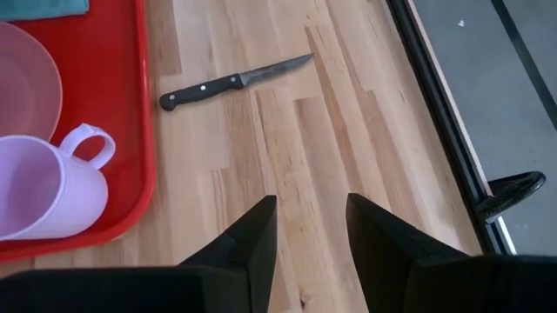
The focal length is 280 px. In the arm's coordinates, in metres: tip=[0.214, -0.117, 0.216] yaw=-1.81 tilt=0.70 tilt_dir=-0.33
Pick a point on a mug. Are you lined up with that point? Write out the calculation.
Mug: pixel (45, 214)
Where the gripper would land, going straight down: (277, 239)
Error right in the picture ≈ -0.189 m
Error up in the picture ≈ 0.012 m
Picture right, in the arm's axes = (cos(yaw), sin(yaw)) = (cos(-1.81), sin(-1.81)) = (-0.237, -0.972)
Picture up, in the arm's axes = (-sin(yaw), cos(yaw)) = (0.972, -0.237)
Move = error right × picture right + error up × picture up = -0.189 × (-0.237, -0.972) + 0.012 × (0.972, -0.237) = (0.056, 0.181) m
Target = tip + move = (0.214, -0.117) + (0.056, 0.181) = (0.270, 0.064) m
Length of the move = √(0.056² + 0.181²) = 0.189 m
Lined up (within 0.02 m)? 0.189 ≥ 0.02, so no
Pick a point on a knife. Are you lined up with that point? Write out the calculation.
Knife: pixel (194, 94)
Where the gripper would land, going straight down: (277, 239)
Error right in the picture ≈ -0.107 m
Error up in the picture ≈ 0.172 m
Picture right, in the arm's axes = (cos(yaw), sin(yaw)) = (cos(-1.81), sin(-1.81)) = (-0.237, -0.972)
Picture up, in the arm's axes = (-sin(yaw), cos(yaw)) = (0.972, -0.237)
Move = error right × picture right + error up × picture up = -0.107 × (-0.237, -0.972) + 0.172 × (0.972, -0.237) = (0.193, 0.063) m
Target = tip + move = (0.214, -0.117) + (0.193, 0.063) = (0.407, -0.054) m
Length of the move = √(0.193² + 0.063²) = 0.203 m
Lined up (within 0.02 m)? 0.203 ≥ 0.02, so no
